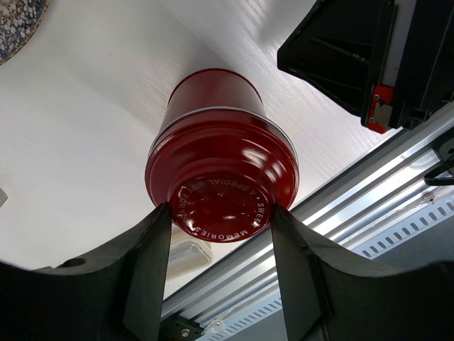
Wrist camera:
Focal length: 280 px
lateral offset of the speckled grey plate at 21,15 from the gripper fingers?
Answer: Left 138 mm.
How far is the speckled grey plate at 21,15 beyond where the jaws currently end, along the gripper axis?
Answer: 117 mm.
